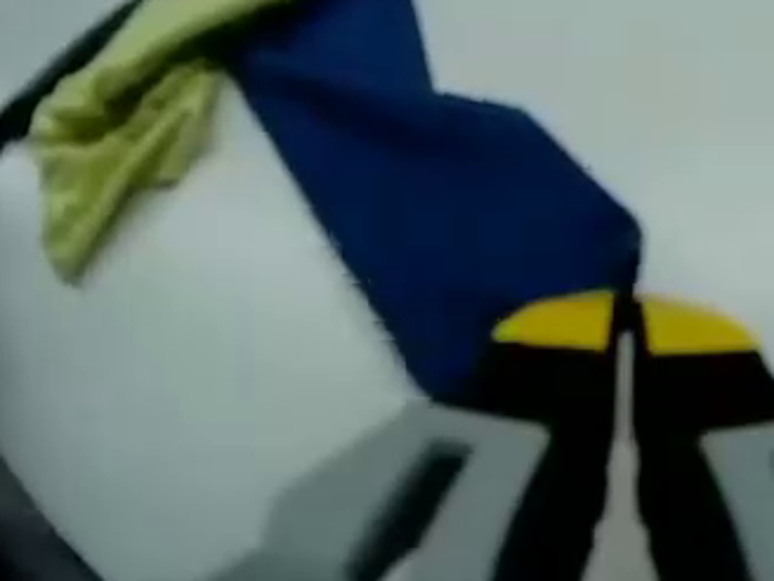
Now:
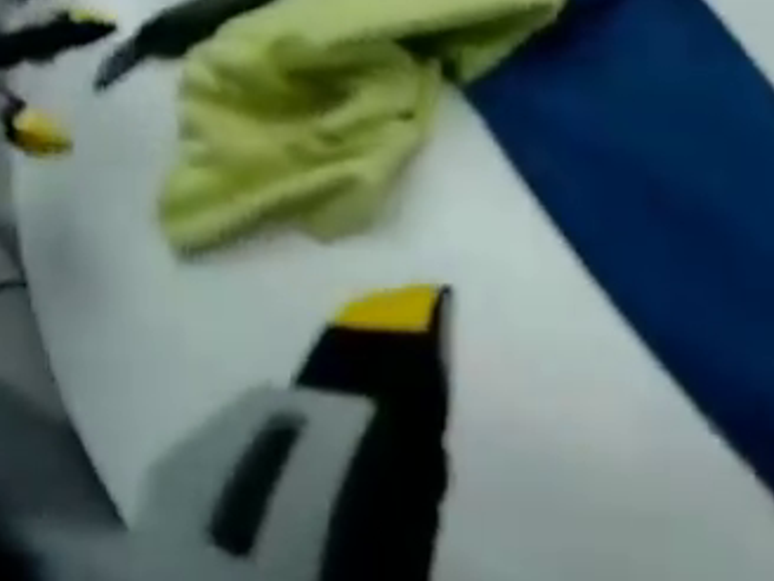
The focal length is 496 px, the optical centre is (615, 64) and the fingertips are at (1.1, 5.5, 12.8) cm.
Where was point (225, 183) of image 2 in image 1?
[79, 206]
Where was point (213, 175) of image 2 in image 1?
[71, 198]
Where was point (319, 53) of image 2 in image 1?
[126, 77]
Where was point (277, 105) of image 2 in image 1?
[104, 131]
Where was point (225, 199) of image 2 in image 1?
[85, 213]
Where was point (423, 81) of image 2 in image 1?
[206, 81]
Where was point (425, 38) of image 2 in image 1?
[201, 46]
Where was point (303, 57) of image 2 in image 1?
[115, 85]
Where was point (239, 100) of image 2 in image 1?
[75, 136]
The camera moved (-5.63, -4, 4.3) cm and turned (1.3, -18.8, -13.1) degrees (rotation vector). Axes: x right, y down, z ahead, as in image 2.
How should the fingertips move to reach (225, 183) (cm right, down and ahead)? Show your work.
In image 1: (79, 206)
Lens distortion: too large to triangulate
Estimated depth ≈ 20.0 cm
Right of the camera ≈ -20.9 cm
Down from the camera ≈ 6.4 cm
From the fingertips = (right, down, depth) - fingertips = (-20.9, 6.4, 20.0) - (1.1, 5.5, 12.8) = (-22.0, 0.9, 7.2) cm
Between the fingers? no
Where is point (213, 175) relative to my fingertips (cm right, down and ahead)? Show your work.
In image 1: (71, 198)
Lens distortion: too large to triangulate
Estimated depth ≈ 20.0 cm
Right of the camera ≈ -21.9 cm
Down from the camera ≈ 6.1 cm
From the fingertips = (right, down, depth) - fingertips = (-21.9, 6.1, 20.0) - (1.1, 5.5, 12.8) = (-23.0, 0.6, 7.2) cm
Between the fingers? no
